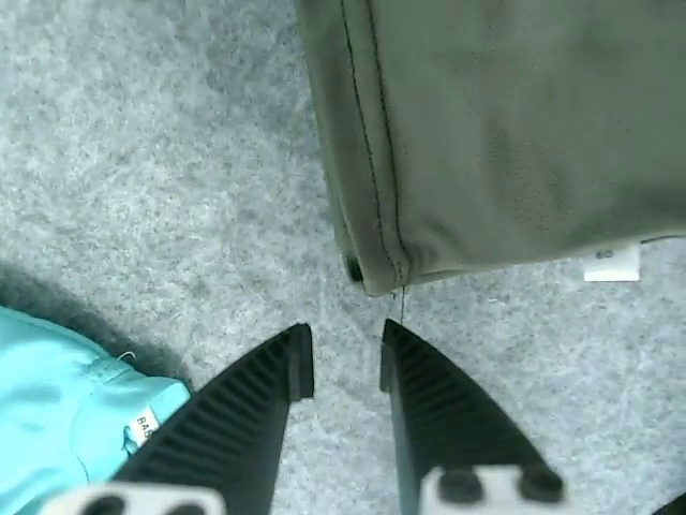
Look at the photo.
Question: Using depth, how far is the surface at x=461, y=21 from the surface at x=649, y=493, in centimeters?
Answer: Approx. 23.4 centimeters

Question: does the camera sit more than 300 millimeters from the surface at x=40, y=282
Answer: Nope

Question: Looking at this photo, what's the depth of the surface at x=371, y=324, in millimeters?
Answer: Approx. 192 millimeters

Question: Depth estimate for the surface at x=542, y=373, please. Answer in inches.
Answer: Approx. 8.0 inches

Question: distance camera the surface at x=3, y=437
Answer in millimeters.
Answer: Approx. 175 millimeters

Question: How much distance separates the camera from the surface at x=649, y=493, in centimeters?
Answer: Approx. 23.5 centimeters

